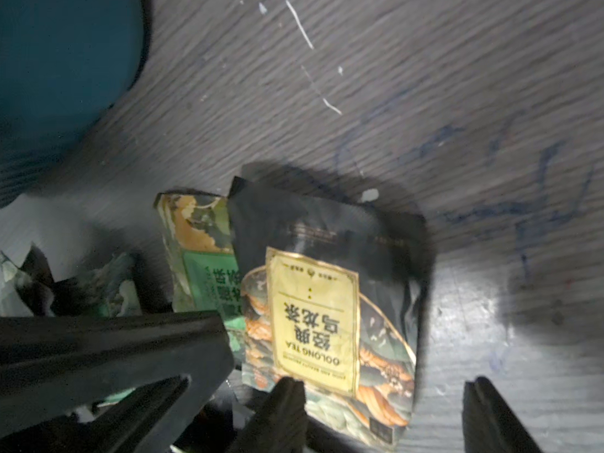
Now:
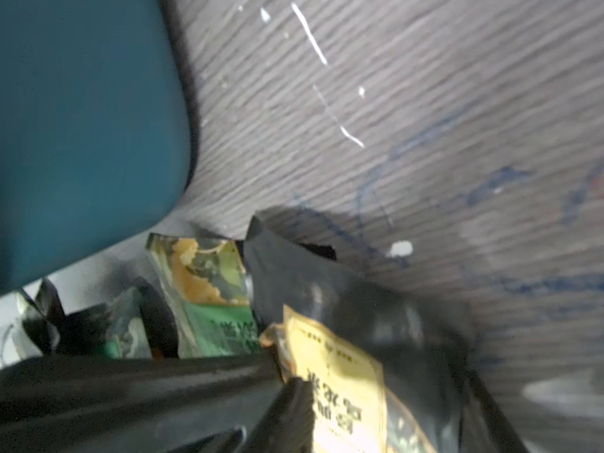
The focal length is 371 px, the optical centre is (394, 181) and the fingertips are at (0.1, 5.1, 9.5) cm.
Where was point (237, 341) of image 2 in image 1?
[225, 287]
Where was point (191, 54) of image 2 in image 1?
[195, 39]
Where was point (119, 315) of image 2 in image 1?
[110, 278]
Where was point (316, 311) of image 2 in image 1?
[299, 245]
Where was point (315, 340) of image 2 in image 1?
[298, 270]
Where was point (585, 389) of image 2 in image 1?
[504, 291]
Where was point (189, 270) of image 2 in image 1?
[189, 222]
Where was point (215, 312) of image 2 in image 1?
[210, 260]
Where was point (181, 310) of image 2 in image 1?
[180, 261]
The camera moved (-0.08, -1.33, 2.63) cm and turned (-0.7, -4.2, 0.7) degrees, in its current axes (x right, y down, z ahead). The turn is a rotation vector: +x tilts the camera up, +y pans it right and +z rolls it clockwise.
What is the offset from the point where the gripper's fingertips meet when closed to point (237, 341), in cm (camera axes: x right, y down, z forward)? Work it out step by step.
In image 1: (225, 287)
Lens distortion: small
Corrected for the turn = (225, 287) rotated by (0.7, 4.2, -0.7) degrees = (259, 281)
Disparity in y = 281 − 341 = -60 px
Pixels from centre = 281 − 181 = 100 px
Depth = (focal length × move down − pixels from centre × move ahead) ÷ disparity = (371 × (-1.33) − 100 × 2.63) ÷ (-60) = (-493.43 − 263) ÷ (-60) = -756.43 ÷ (-60) = 12.6 cm
Right of the camera ≈ -5.3 cm
Down from the camera ≈ 5.1 cm
From the fingertips = (right, down, depth) − fingertips = (-5.3, 5.1, 12.6) − (0.1, 5.1, 9.5) = (-5.4, 0.0, 3.1) cm
If I closed now, would that point be between the fingertips? no
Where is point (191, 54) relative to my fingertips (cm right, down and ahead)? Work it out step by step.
In image 1: (195, 39)
Lens distortion: small
Corrected for the turn = (195, 39) rotated by (0.7, 4.2, -0.7) degrees = (226, 41)
Disparity in x = 226 − 191 = 35 px
Pixels from centre = 226 − 394 = -168 px
Depth = (focal length × move right − pixels from centre × move ahead) ÷ disparity = (371 × (-0.08) − (-168) × 2.63) ÷ 35 = (-29.68 − (-441.84)) ÷ 35 = 412.16 ÷ 35 = 11.8 cm
Right of the camera ≈ -6.4 cm
Down from the camera ≈ -3.8 cm
From the fingertips = (right, down, depth) − fingertips = (-6.4, -3.8, 11.8) − (0.1, 5.1, 9.5) = (-6.5, -8.9, 2.3) cm
If I closed now, would that point be between the fingertips? no
